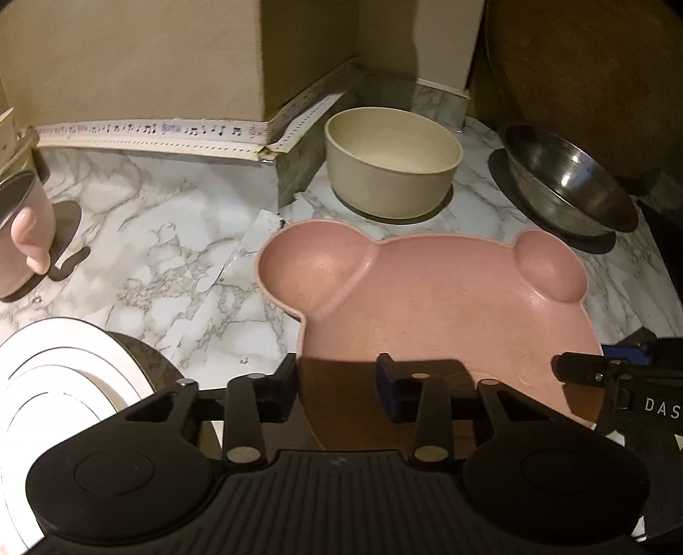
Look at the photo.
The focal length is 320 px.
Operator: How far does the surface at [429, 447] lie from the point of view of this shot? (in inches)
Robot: about 2.4 in
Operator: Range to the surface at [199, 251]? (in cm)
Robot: about 22.7 cm
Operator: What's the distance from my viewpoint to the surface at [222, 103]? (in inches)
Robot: about 7.7 in
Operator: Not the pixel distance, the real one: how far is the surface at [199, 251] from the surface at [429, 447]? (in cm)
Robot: about 21.5 cm
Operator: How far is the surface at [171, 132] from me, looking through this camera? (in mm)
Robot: about 223 mm
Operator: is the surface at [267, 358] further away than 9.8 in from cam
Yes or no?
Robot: no
